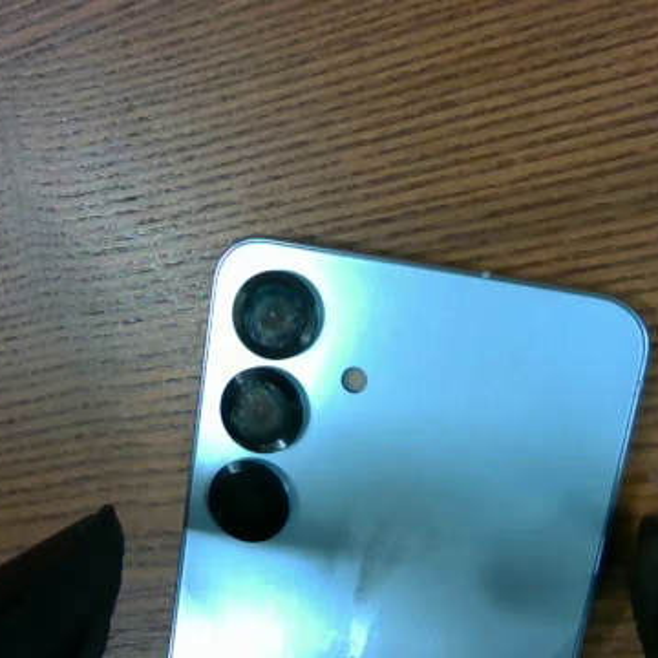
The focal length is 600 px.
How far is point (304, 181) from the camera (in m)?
0.10
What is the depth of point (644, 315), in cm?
9.5
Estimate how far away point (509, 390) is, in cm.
9.2
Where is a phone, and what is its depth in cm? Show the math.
Pixel: (421, 392)
Edge pixels: (196, 445), (615, 498)
Span in pixels = sqrt((615 - 196)**2 + (498 - 445)**2) = 422 px
Physical span ~ 6.9 cm
Distance = focal length * physical span / span in pixels = 600 * 6.9 / 422 = 9.8 cm
